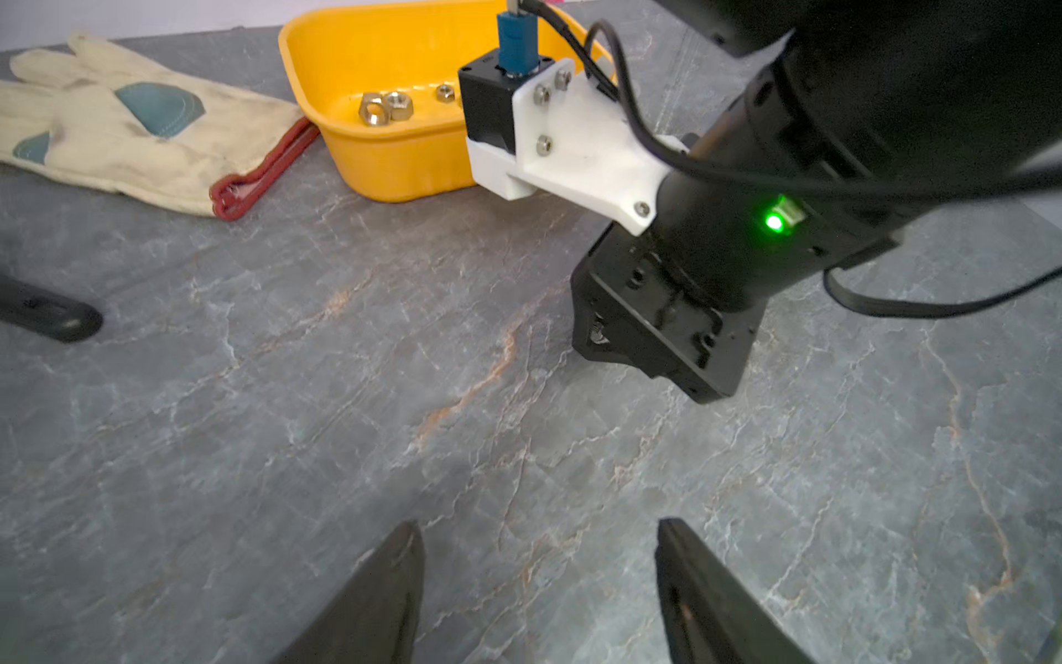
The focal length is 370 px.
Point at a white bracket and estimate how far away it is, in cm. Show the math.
Pixel: (599, 169)
Opposite edges: (513, 109), (639, 234)
Apparent size = sqrt((639 - 513)**2 + (234 - 109)**2) = 177 px
Physical size ~ 6.9 cm
Depth = focal length * physical size / apparent size = 370 * 6.9 / 177 = 14.4 cm
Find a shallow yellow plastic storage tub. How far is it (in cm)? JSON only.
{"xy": [352, 51], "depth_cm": 32.0}
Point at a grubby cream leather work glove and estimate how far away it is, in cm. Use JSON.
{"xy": [108, 123], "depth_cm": 26.8}
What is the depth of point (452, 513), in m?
0.19
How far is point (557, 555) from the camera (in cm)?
18.6
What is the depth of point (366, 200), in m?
0.29
